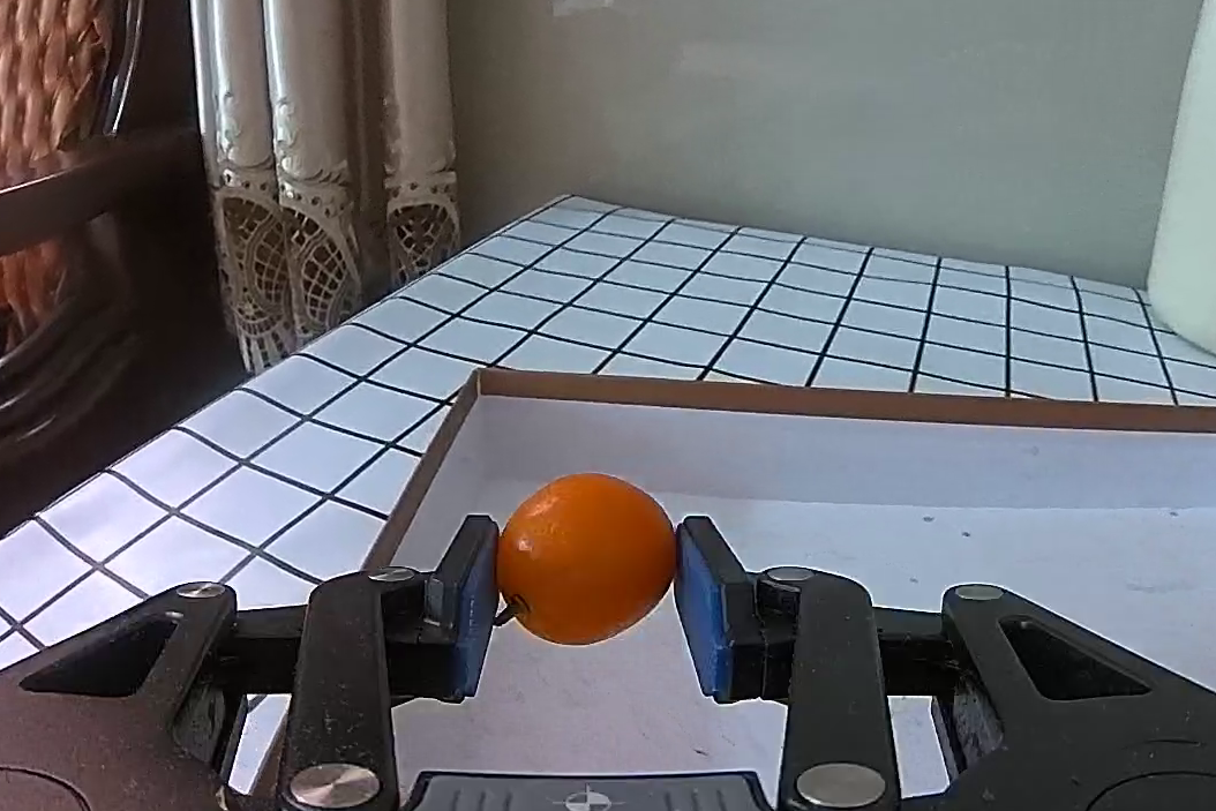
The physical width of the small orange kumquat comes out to 3 cm.
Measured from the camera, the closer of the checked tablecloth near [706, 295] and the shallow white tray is the shallow white tray.
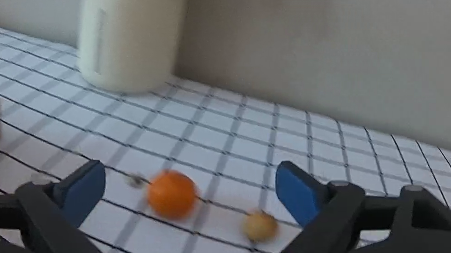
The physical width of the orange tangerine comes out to 4 cm.
